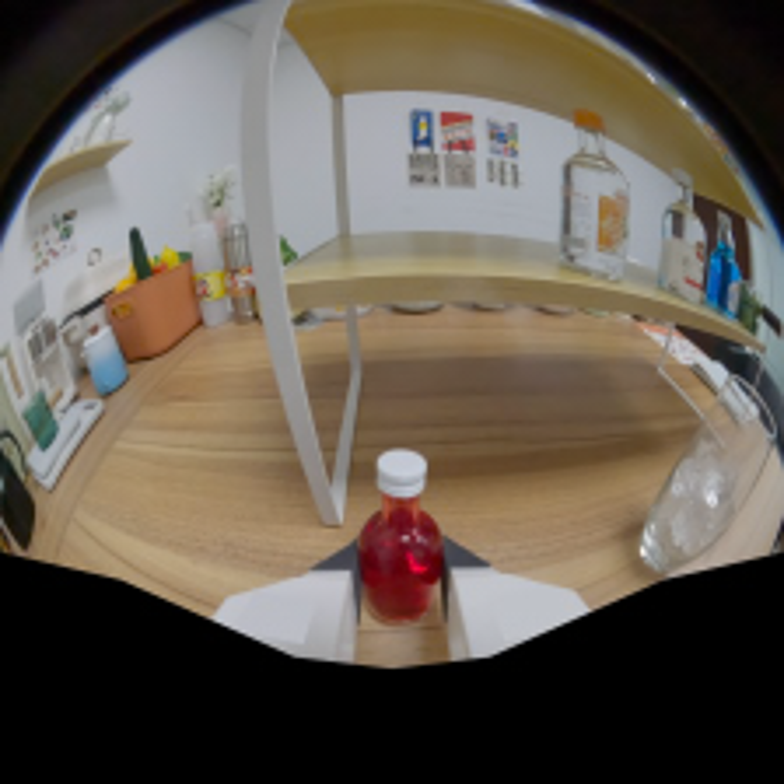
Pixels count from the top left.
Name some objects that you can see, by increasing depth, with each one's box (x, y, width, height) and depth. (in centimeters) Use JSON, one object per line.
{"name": "clear glass liquor bottle", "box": [560, 108, 70, 172], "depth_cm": 9.2}
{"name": "orange storage basket", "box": [105, 262, 98, 98], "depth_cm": 40.2}
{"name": "white bottle", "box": [189, 220, 42, 106], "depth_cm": 45.9}

